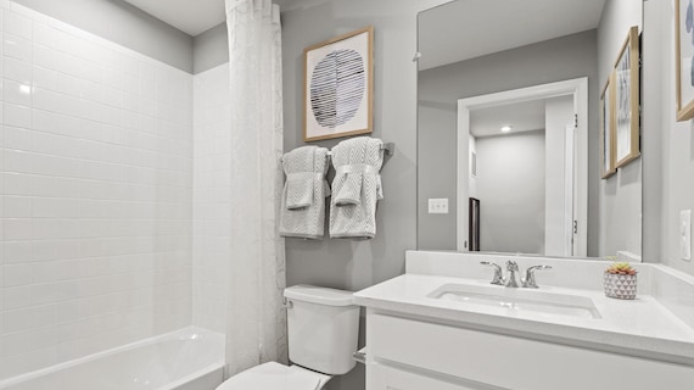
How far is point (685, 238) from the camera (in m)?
0.938
